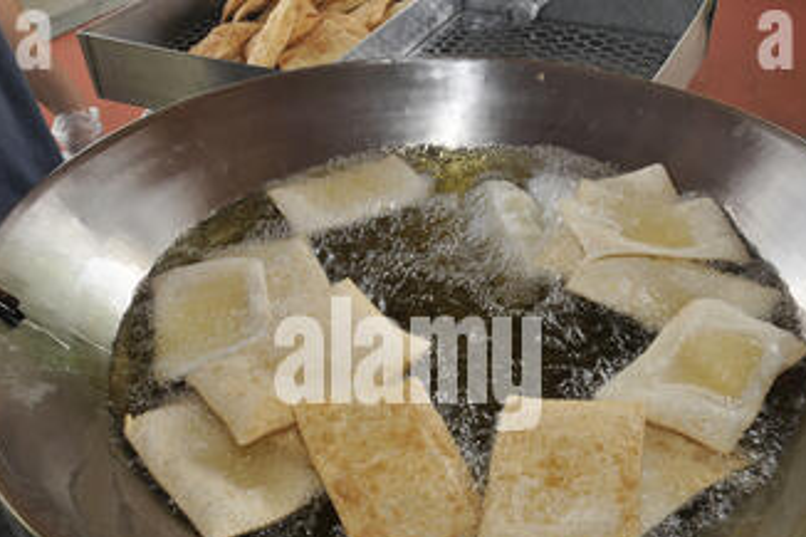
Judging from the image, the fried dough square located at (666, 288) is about 160 millimeters long.
